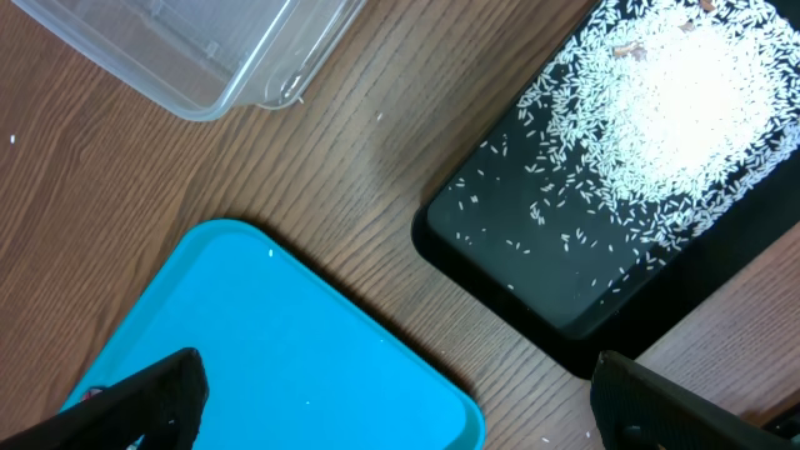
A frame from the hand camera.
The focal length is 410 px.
gripper advance to level with the black tray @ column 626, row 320:
18.1 cm.
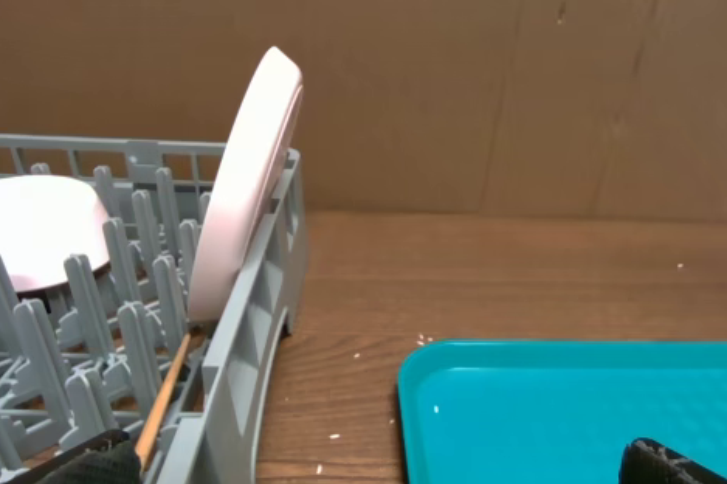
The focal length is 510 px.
gripper advance to level with the teal serving tray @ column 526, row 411:
19.2 cm.
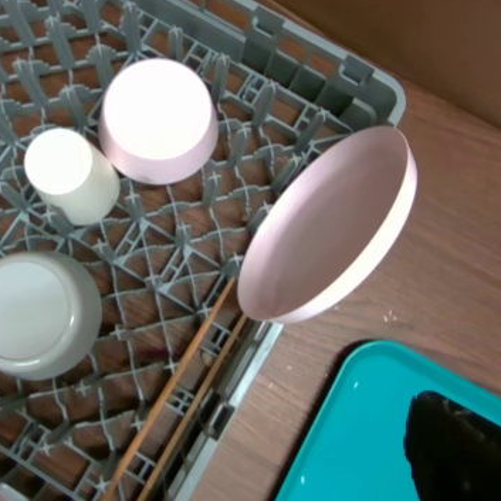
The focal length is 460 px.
gripper advance to level with the white cup @ column 34, row 303:
24.7 cm.
